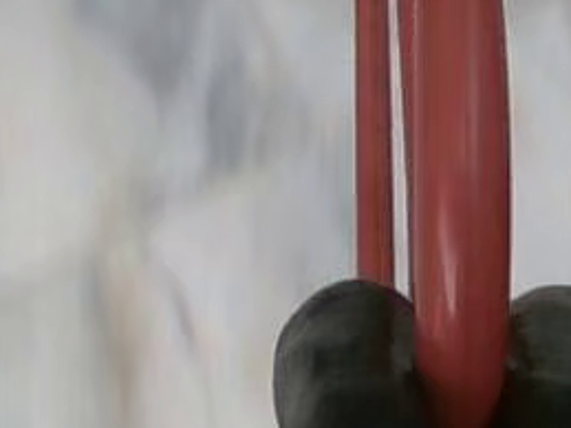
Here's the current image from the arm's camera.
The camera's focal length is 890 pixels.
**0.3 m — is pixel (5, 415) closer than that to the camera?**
no

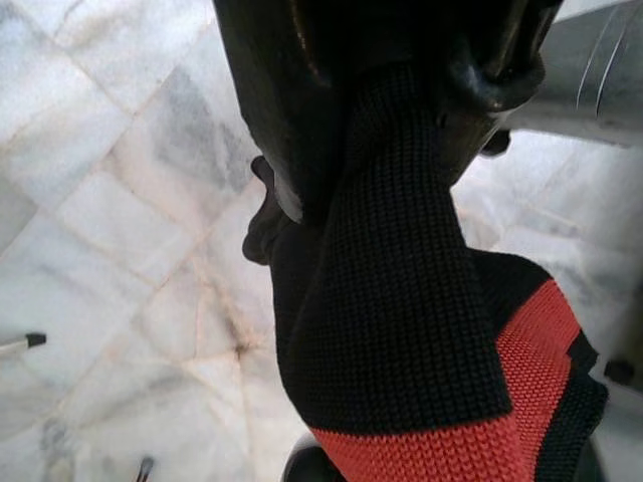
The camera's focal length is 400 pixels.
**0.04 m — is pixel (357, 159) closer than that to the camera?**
no

